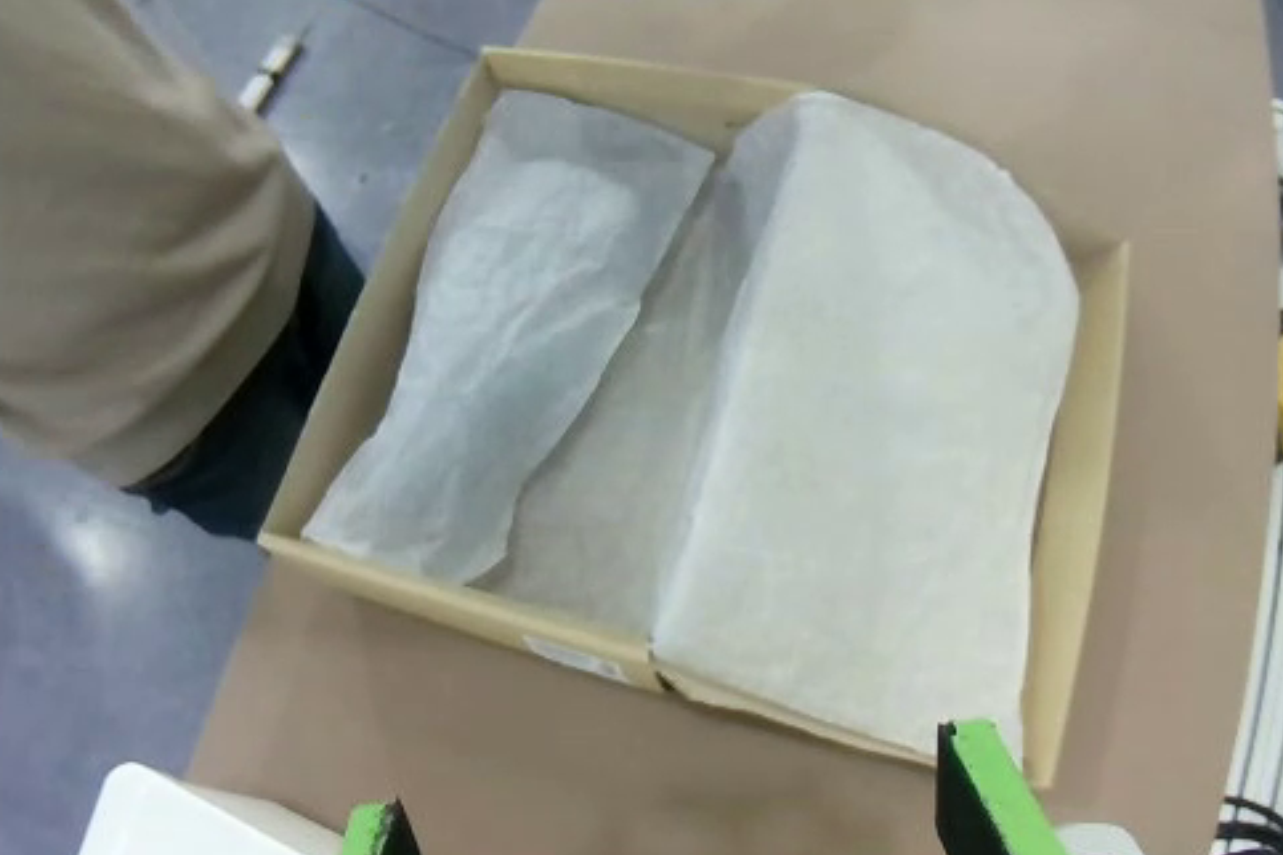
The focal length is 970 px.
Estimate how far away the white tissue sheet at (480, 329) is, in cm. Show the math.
Real size ≈ 11.3 cm
Edges: (419, 300), (593, 385)
Size in the image = √((593 - 419)² + (385 - 300)²) = 194 px
Depth = focal length × real size / size in the image = 970 × 11.3 / 194 = 56.5 cm
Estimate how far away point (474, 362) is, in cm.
51.2
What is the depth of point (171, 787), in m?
0.407
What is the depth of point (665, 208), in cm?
57.8
